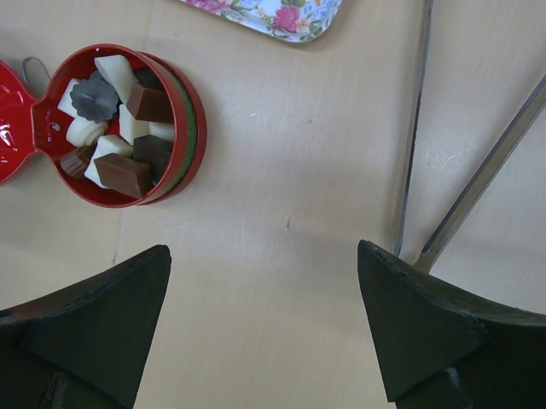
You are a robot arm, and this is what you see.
Prompt: Relative to the fingertips, is the brown chocolate at 122,174 or the flowered tray at 291,20 nearer?
a. the brown chocolate
b. the flowered tray
Response: a

Prompt: How far in front of the end effector tip, along its axis, is the lid at 15,101?
a. 5.9 inches
b. 10.2 inches
Response: a

Prompt: How far laterally do the gripper fingers have to travel to be aligned with the lid at 15,101?
a. right 7.7 inches
b. left 7.7 inches
Response: b

